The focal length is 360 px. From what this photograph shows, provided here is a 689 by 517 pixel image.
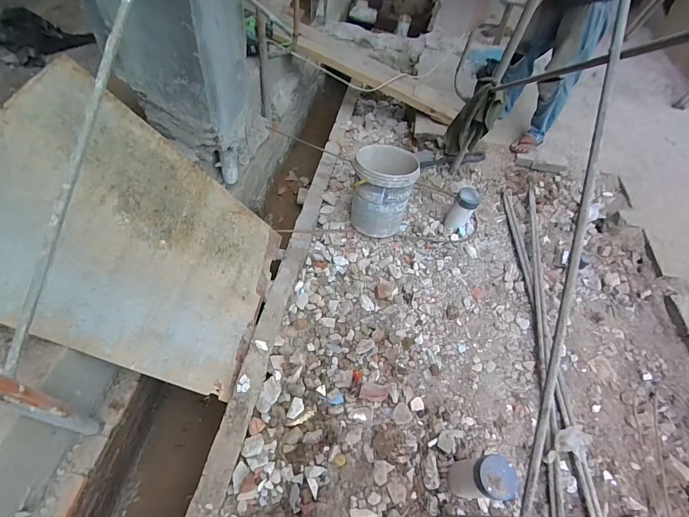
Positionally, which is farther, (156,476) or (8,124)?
(156,476)

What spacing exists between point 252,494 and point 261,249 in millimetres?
949

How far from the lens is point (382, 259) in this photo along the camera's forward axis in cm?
176.0

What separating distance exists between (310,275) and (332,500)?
0.885m

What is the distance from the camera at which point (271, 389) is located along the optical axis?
136.5 centimetres

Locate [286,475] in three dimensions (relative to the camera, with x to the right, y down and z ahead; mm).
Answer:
(-196, 735, 1206)

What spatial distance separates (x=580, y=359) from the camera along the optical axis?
1.544 meters

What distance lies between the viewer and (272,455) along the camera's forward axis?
1.243 m

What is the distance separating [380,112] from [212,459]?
2.200 metres

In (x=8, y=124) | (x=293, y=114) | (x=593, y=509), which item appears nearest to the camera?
(x=8, y=124)

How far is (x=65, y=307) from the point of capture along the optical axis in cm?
98.9

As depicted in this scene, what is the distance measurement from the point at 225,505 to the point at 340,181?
1.560 meters

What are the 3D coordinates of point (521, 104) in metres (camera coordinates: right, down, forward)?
(1.015, -0.883, 2.038)

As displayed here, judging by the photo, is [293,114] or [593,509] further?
[293,114]

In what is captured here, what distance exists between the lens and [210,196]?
1.476m

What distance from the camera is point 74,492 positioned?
108.0 centimetres

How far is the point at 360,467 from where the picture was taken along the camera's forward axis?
1241 mm

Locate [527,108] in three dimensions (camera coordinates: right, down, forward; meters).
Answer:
(1.044, -0.856, 2.033)

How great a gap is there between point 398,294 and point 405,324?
0.493ft

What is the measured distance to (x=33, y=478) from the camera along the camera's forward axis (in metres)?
1.002

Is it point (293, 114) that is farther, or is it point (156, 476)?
point (293, 114)

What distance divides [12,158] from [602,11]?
2191 mm

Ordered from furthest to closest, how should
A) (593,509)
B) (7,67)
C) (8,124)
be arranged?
(7,67), (593,509), (8,124)
